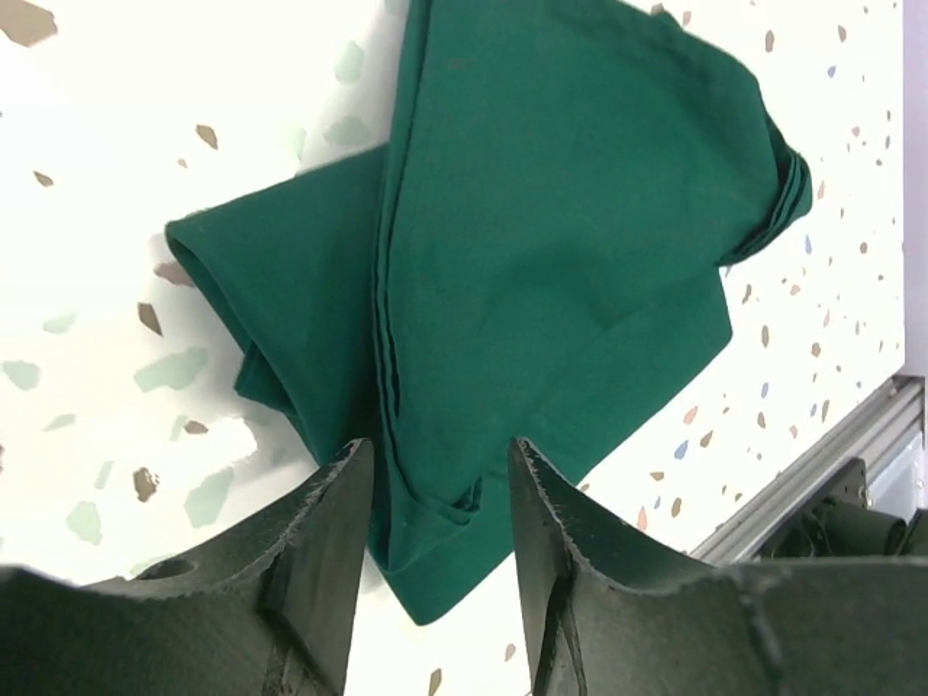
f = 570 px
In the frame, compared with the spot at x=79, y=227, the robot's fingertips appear lower.
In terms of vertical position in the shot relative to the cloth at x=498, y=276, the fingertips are further down.
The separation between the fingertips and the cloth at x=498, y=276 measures 8.8 centimeters.
